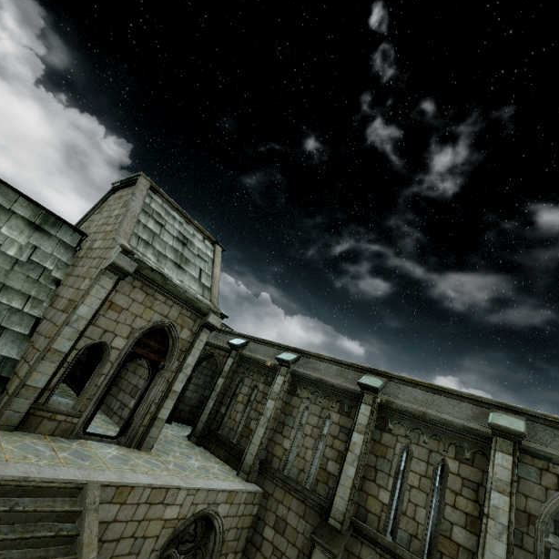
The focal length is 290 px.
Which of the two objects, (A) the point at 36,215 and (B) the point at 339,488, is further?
(A) the point at 36,215

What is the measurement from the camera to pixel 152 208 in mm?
10753

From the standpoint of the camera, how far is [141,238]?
9.56 m

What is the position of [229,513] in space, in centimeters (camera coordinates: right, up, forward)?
(-156, -739, 919)

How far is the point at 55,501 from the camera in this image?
555 cm

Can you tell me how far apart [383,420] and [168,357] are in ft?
24.6

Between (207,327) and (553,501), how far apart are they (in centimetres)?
1039

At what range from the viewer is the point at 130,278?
8632 mm

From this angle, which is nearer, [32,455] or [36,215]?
[32,455]

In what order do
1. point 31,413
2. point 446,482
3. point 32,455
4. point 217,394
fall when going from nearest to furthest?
point 32,455 < point 31,413 < point 446,482 < point 217,394

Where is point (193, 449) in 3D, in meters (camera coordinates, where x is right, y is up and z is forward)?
(-3.49, -6.90, 11.83)

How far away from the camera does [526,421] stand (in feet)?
25.5

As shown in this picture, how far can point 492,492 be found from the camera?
7195mm

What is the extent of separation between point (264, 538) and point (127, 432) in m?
5.73

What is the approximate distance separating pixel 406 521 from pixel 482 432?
324 cm

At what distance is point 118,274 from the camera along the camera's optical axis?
8.20 meters

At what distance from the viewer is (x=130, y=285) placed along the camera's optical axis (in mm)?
8647

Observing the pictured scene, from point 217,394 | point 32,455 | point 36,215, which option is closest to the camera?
point 32,455

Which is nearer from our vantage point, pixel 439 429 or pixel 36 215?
pixel 439 429

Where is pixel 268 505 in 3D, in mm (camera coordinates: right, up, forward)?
(-389, -7862, 10091)

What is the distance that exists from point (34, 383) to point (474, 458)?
454 inches

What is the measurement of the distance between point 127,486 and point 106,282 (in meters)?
4.99

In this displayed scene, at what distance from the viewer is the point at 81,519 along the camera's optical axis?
559 cm
